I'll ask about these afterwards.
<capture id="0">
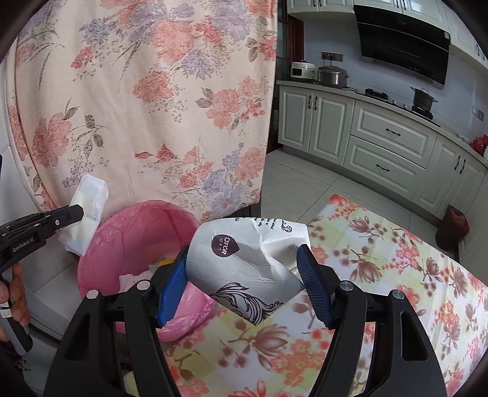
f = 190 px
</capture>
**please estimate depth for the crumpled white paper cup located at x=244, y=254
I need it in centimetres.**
~9.4 centimetres

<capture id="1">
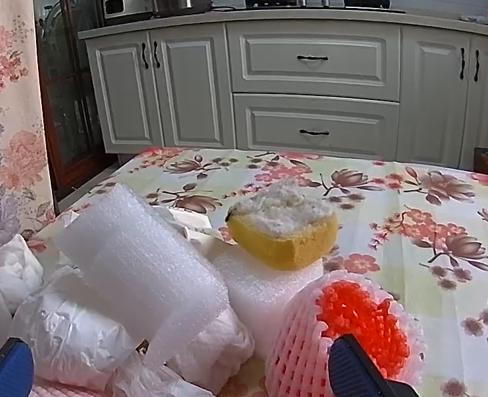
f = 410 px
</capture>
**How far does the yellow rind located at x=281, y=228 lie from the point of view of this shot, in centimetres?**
~25.2 centimetres

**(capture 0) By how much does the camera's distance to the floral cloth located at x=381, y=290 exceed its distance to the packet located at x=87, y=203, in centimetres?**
~7.6 centimetres

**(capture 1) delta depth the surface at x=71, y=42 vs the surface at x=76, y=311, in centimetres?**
~186.5 centimetres

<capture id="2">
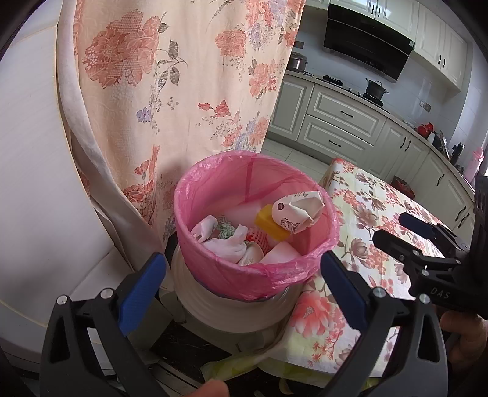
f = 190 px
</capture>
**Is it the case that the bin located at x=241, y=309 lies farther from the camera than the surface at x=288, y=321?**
Yes

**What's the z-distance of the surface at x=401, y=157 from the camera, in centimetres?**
~131.8 centimetres

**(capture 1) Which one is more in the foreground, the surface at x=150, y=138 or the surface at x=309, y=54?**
The surface at x=309, y=54

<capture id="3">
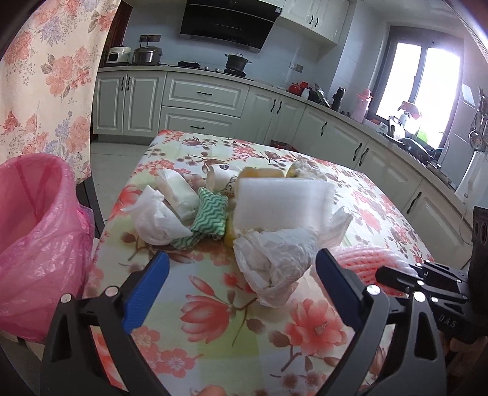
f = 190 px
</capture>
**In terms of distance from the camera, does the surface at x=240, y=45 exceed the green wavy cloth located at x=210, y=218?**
Yes

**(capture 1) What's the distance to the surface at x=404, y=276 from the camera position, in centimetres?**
~32.6 centimetres

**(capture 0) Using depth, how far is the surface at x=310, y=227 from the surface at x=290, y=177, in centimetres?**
~132.8 centimetres

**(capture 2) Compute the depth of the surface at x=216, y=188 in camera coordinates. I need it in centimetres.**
~36.7 centimetres

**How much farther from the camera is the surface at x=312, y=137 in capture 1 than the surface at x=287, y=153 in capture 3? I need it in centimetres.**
124.8 centimetres

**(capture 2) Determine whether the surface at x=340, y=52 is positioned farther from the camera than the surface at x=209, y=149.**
Yes

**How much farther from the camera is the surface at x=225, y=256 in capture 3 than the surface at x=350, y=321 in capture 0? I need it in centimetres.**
16.9 centimetres

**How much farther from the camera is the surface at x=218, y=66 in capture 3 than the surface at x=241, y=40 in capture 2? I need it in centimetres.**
140.6 centimetres

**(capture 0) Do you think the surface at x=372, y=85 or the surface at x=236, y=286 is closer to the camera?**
The surface at x=236, y=286

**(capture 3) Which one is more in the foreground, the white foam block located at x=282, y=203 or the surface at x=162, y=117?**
The white foam block located at x=282, y=203

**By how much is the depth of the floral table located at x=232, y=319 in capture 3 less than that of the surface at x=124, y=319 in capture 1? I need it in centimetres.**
4.9 centimetres

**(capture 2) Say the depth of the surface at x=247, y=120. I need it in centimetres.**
~54.1 centimetres

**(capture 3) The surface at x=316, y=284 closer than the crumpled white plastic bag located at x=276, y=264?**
No

